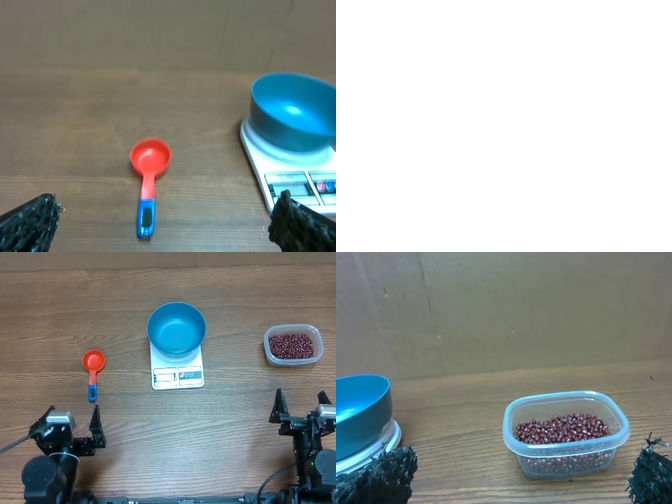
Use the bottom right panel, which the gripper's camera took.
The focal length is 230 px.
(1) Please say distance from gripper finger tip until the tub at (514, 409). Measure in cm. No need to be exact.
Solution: about 24 cm
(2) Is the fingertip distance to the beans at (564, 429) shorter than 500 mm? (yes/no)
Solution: yes
